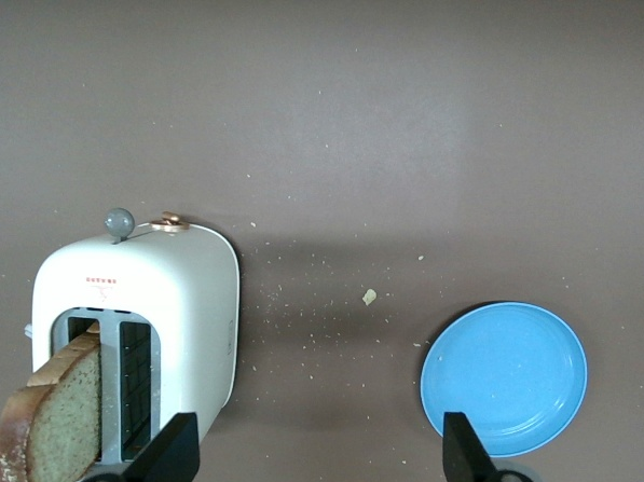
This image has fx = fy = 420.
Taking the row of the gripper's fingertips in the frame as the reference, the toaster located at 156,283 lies above it.
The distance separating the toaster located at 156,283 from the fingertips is 22.2 cm.
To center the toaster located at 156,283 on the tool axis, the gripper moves 14.2 cm left and 3.2 cm up.
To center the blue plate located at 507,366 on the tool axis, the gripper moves 20.3 cm right and 9.3 cm down.
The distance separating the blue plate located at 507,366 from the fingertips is 40.4 cm.
